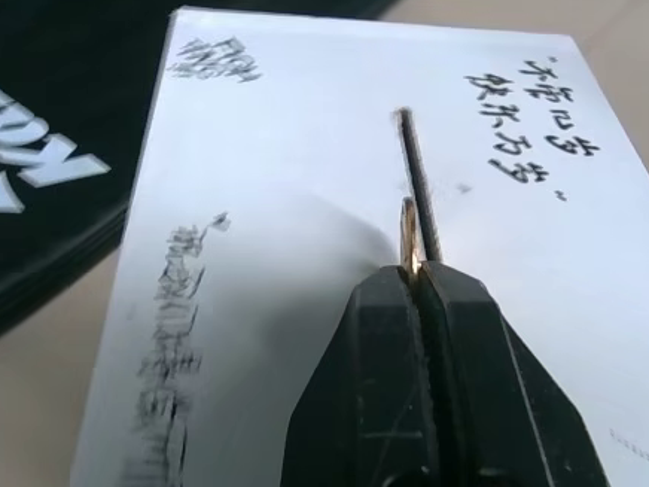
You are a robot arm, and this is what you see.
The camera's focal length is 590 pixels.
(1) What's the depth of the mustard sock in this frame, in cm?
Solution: not in view
(2) Let me know the depth of the gold coin. [cm]
Solution: 11.5
(3) Measure how far the spot at (x=206, y=365) and the spot at (x=6, y=271) are from each other. [cm]
Solution: 18.3
